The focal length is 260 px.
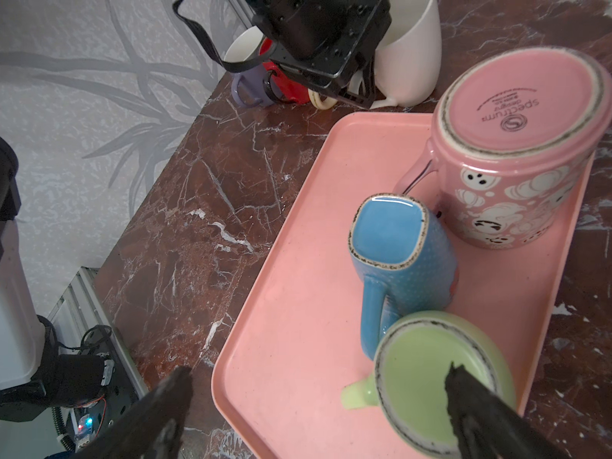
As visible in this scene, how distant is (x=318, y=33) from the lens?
0.198 meters

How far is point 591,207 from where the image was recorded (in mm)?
200

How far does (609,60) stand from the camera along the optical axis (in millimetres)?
234

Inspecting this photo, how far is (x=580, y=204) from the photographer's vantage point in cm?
19.6

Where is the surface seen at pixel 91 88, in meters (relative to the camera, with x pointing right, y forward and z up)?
(-0.443, 0.555, 0.273)

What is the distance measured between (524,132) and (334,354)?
224 mm

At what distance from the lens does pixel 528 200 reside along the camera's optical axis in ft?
0.503

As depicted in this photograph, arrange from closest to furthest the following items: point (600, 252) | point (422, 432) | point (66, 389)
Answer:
point (422, 432)
point (600, 252)
point (66, 389)

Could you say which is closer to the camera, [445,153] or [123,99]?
[445,153]

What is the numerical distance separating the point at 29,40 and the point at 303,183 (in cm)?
55.9

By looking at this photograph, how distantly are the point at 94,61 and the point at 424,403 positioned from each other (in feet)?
2.499

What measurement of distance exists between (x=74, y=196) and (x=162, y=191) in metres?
0.193

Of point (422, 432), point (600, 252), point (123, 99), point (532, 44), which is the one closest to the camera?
point (422, 432)

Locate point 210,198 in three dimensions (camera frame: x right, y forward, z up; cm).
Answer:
(-17.1, 47.5, 5.2)

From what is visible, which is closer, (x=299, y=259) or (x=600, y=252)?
(x=600, y=252)

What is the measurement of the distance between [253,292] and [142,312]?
0.813 feet

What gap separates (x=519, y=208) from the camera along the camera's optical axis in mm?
162

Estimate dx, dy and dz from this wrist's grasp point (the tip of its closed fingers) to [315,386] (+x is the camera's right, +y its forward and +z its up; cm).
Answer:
(0.7, 16.0, -9.4)

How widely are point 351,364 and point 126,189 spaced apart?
66.3 centimetres

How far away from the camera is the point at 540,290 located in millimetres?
195

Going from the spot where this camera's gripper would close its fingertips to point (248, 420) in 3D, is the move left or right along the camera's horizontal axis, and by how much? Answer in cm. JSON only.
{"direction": "left", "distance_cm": 6.3}

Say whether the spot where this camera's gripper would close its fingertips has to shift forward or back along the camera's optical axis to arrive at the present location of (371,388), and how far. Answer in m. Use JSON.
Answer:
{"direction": "forward", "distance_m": 0.049}

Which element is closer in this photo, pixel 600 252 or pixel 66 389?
pixel 600 252

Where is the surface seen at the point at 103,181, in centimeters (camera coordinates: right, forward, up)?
(-46.5, 61.5, 10.3)

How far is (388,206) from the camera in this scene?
0.569ft

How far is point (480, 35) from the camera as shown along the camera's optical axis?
316mm

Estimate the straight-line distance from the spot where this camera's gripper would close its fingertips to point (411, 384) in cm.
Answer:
6.5
